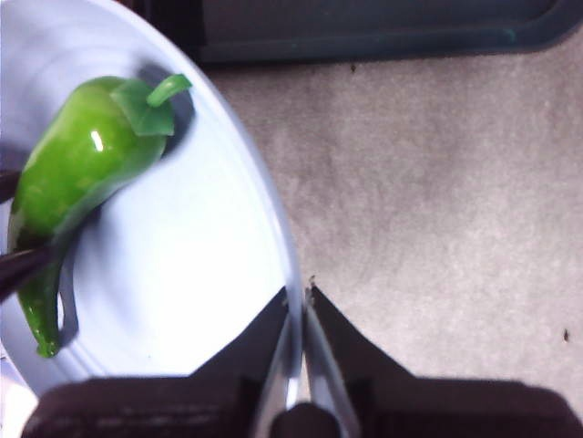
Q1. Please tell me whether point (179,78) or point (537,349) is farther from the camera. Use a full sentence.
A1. From the camera's viewpoint, the farther of point (179,78) and point (537,349) is point (537,349).

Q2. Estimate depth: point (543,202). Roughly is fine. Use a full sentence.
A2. Point (543,202) is at a depth of 0.19 meters.

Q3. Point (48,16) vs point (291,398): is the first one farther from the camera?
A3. yes

